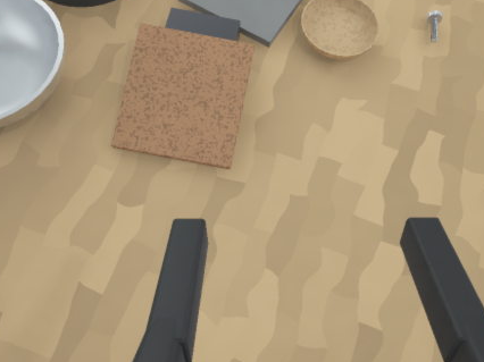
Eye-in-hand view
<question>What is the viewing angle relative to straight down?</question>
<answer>22°</answer>
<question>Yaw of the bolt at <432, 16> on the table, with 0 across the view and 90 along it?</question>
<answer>80°</answer>
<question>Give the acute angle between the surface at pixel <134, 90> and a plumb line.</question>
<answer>77°</answer>
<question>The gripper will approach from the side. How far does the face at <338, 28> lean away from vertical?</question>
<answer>90°</answer>
